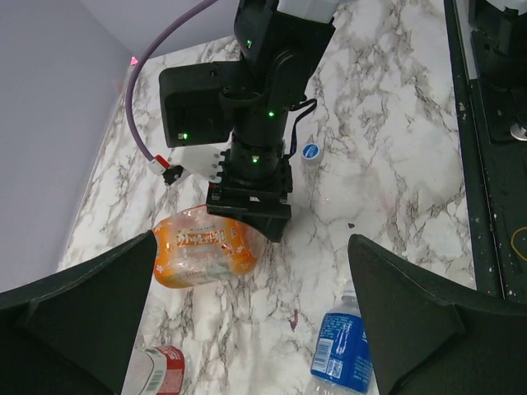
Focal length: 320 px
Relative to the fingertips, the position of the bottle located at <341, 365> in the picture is lower.
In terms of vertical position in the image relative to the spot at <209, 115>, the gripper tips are further down.
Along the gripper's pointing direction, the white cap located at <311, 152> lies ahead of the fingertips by 29.7 cm.
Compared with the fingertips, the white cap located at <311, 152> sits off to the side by 7.7 cm to the right.
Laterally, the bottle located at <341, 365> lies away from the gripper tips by 8.1 cm to the right.
